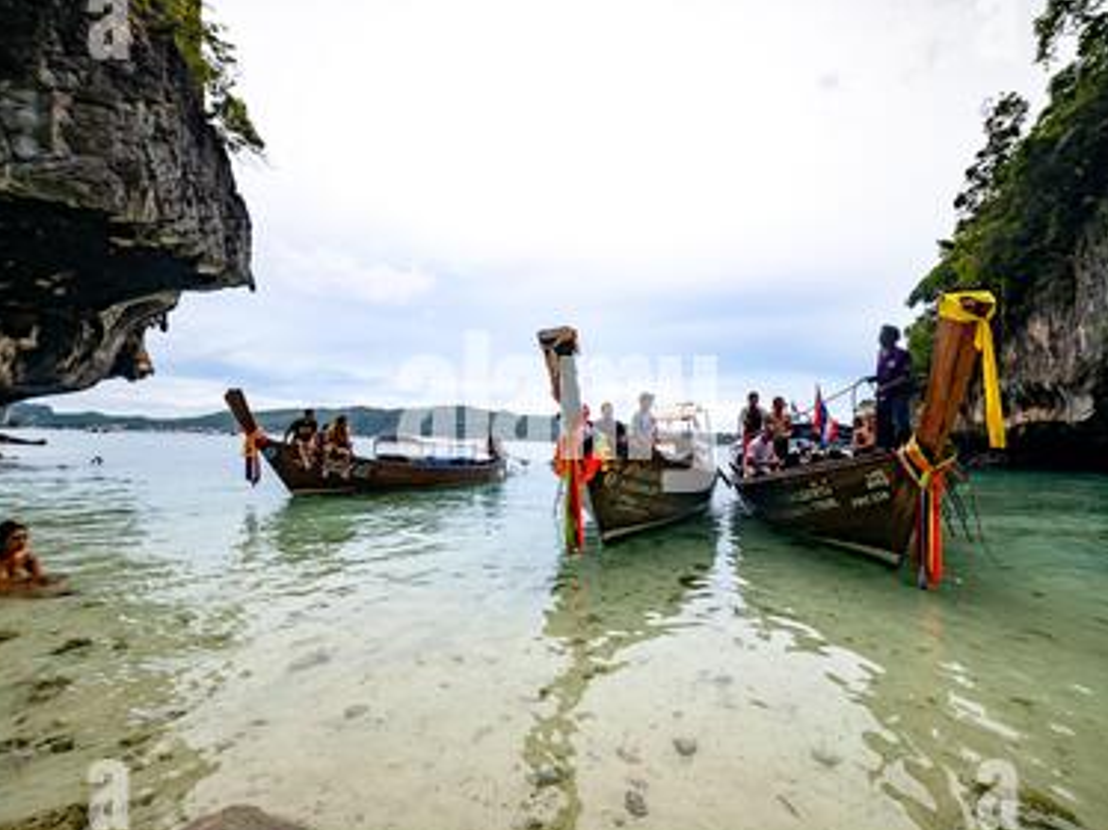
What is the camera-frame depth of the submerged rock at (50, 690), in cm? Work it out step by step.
Opposite edges: (28, 697), (72, 679)
Real size across the view ≈ 32.7 cm
Apparent size = √((72 − 28)² + (697 − 679)²) = 48 px
Focal length ≈ 520 px
Distance = focal length × real size ÷ apparent size = 520 × 32.7 ÷ 48 = 354.2 cm
